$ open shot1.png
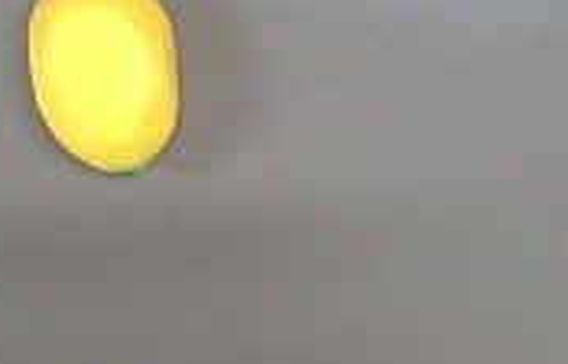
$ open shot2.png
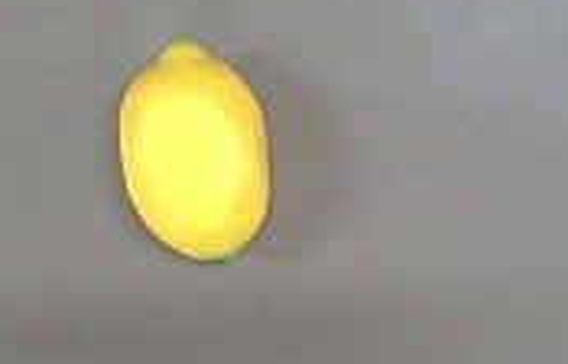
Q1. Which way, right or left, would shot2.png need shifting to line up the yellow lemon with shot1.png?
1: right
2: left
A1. 2

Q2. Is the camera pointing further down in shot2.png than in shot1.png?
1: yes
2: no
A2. 2

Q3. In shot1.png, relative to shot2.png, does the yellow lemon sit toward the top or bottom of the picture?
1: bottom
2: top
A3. 2

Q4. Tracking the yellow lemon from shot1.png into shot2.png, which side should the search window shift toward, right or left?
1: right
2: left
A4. 1

